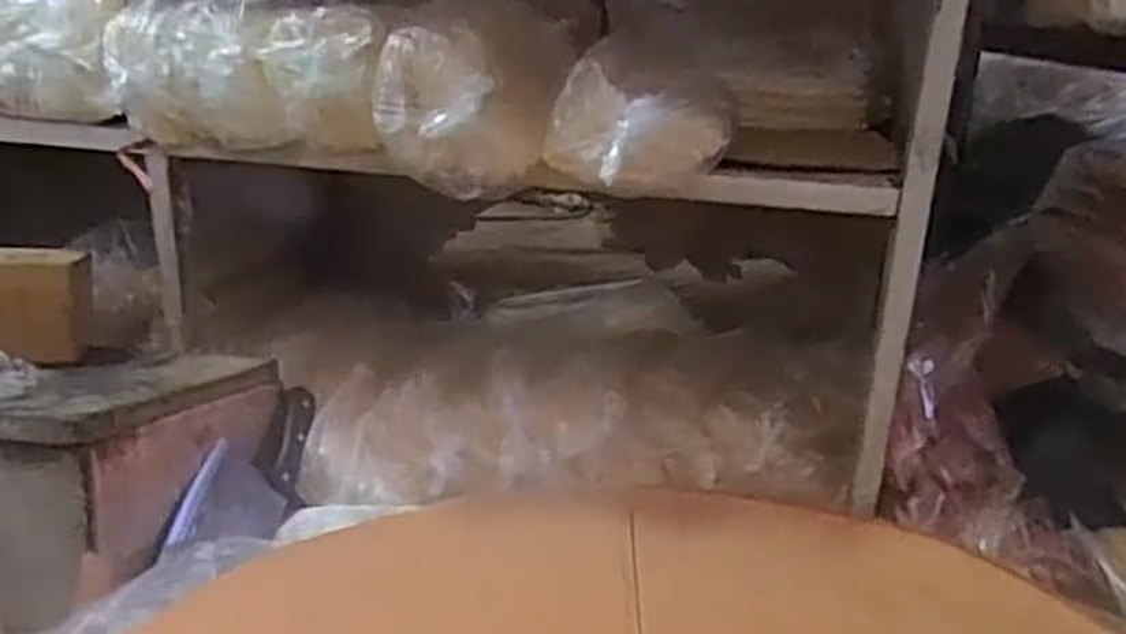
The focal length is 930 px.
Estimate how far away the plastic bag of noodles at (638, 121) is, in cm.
80.9
